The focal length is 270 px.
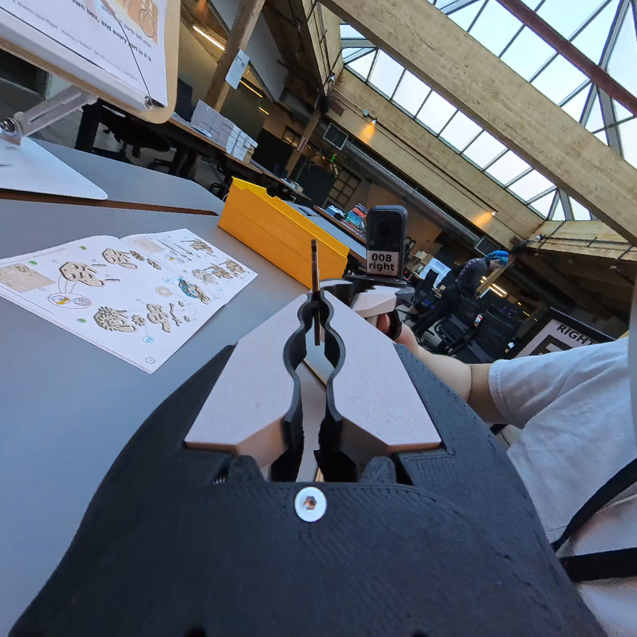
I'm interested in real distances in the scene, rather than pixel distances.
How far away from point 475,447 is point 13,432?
7.85 inches

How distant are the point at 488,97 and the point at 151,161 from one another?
4.445m

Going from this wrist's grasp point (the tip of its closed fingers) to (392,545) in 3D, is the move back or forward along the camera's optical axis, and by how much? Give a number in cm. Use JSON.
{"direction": "back", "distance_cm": 10.8}

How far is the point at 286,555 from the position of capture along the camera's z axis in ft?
0.144

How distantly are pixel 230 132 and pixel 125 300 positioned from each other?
326.5cm

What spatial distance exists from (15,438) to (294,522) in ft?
0.541

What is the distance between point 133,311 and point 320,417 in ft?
0.657

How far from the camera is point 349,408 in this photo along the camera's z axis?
0.239ft

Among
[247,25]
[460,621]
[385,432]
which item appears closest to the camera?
[460,621]

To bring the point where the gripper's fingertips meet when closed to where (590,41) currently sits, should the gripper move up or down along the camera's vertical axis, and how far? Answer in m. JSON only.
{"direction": "up", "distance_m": 3.983}

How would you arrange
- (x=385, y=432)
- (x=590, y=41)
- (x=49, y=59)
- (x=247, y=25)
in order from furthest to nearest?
(x=590, y=41)
(x=247, y=25)
(x=49, y=59)
(x=385, y=432)

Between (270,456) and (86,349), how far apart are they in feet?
0.614

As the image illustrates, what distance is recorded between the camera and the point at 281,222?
538 millimetres

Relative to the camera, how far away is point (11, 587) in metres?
0.097

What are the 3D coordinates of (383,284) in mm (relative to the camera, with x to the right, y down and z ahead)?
(69, -37, 287)

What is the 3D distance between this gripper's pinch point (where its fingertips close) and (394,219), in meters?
0.193

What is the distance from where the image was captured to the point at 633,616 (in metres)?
0.201

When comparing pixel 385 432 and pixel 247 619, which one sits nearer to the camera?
pixel 247 619

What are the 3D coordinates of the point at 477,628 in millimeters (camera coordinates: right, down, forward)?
(22, 43, 37)

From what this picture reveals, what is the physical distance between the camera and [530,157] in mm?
3650

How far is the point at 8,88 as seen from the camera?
2.745 m

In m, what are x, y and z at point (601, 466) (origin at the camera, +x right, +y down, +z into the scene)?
(0.279, 0.146, 0.263)

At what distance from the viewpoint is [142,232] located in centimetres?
35.8

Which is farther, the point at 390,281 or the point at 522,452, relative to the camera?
the point at 522,452

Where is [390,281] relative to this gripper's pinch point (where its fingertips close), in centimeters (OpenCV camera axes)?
(8.1, -2.7, 14.3)

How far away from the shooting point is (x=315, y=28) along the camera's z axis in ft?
15.898

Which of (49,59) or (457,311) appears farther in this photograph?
(457,311)
